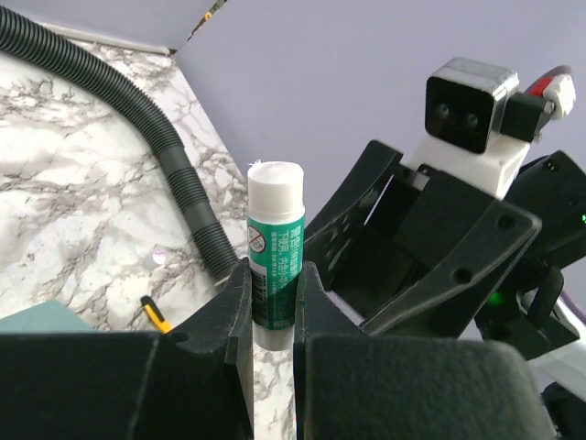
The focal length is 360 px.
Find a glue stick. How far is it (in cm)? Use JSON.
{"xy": [276, 182], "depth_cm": 10.9}
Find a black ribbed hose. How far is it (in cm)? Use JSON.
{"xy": [25, 40], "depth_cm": 42.6}
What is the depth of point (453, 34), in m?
0.593
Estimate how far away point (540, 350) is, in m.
0.273
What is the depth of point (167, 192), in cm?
56.2
